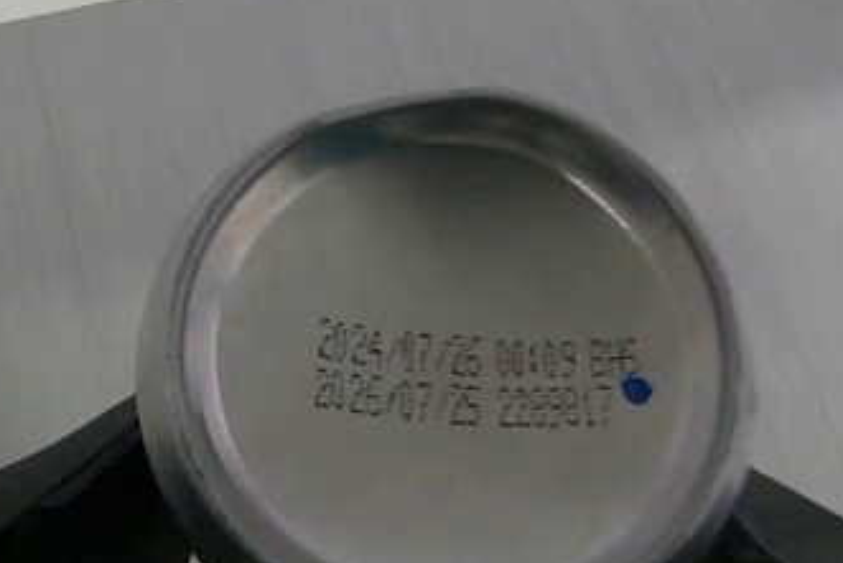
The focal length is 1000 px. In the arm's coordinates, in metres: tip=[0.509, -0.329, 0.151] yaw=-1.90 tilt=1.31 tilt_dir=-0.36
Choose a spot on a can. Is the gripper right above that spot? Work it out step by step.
Can: pixel (444, 396)
Spot straight below the gripper: (404, 394)
Gap right in the picture ≈ -0.001 m
Gap up in the picture ≈ -0.021 m
Picture right, in the arm's axes = (cos(yaw), sin(yaw)) = (cos(-1.90), sin(-1.90)) = (-0.323, -0.946)
Picture up, in the arm's axes = (-sin(yaw), cos(yaw)) = (0.946, -0.323)
Move = gap right × picture right + gap up × picture up = -0.001 × (-0.323, -0.946) + (-0.021) × (0.946, -0.323) = (-0.020, 0.008) m
Goal = tip + move = (0.509, -0.329) + (-0.020, 0.008) = (0.489, -0.321) m
Length of the move = √((-0.020)² + 0.008²) = 0.022 m
Lined up (within 0.02 m)? 0.022 ≥ 0.02, so no
